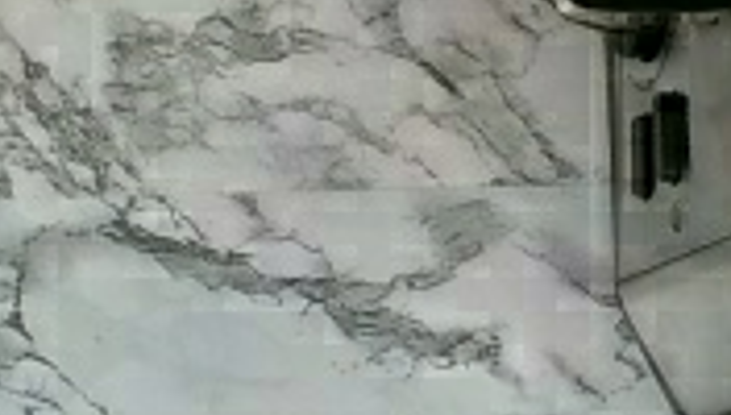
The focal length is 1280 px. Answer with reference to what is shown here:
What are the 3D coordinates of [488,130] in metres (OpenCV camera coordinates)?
(0.027, -0.017, 0.279)

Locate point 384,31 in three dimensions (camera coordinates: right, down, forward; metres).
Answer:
(0.004, -0.039, 0.281)

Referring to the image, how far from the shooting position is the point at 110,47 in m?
0.275

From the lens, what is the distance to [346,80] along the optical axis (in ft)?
0.912

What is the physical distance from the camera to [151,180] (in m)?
0.270

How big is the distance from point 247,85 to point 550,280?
0.077m

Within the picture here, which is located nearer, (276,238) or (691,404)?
(691,404)

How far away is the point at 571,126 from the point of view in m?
0.280

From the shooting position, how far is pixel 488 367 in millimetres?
269

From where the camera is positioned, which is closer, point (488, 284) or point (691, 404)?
point (691, 404)

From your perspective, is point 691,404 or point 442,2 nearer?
point 691,404

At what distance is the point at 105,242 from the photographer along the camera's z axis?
267 millimetres

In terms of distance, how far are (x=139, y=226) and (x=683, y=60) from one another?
0.118 meters

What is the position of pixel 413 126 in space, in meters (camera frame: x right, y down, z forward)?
(0.010, -0.018, 0.277)

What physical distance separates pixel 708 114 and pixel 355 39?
98 mm

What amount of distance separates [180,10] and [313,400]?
0.088 metres

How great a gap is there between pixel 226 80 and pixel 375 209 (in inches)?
1.67

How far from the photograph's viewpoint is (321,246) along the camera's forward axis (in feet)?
0.890

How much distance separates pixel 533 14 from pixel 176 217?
91mm

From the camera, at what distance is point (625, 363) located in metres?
0.271

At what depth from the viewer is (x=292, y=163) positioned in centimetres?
27.4
